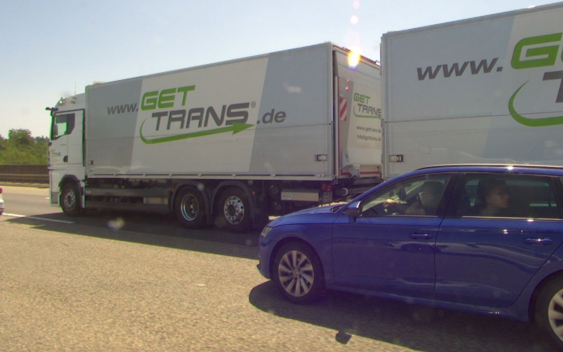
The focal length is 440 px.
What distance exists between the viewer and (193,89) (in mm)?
10357

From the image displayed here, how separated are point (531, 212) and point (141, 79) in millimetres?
10139

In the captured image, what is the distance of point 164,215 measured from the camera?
43.6 feet

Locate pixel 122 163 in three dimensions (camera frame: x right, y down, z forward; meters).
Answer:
(-4.08, -0.33, 11.91)

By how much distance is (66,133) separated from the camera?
44.9 ft

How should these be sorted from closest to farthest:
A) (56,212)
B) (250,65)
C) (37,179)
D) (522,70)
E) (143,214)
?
1. (522,70)
2. (250,65)
3. (143,214)
4. (56,212)
5. (37,179)

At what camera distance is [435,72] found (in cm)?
673

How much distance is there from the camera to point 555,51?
5.65m

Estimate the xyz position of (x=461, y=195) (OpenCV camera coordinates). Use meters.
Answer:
(1.61, 0.17, 3.75)

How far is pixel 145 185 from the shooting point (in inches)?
499

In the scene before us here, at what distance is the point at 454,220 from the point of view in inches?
145

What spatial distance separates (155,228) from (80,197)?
149 inches

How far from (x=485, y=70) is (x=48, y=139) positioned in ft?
42.3

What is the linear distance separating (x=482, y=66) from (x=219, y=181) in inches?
261

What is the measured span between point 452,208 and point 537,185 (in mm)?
721

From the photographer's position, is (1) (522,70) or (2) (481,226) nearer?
(2) (481,226)

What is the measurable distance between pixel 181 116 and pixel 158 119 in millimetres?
844

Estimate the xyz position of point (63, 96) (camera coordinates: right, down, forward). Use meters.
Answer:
(-6.53, -2.33, 13.98)

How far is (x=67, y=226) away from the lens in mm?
11269

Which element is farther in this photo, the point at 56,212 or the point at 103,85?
the point at 56,212

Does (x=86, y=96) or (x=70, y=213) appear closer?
(x=86, y=96)

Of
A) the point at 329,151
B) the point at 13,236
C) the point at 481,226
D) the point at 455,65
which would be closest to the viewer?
the point at 481,226

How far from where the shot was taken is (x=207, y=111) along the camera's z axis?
10042mm
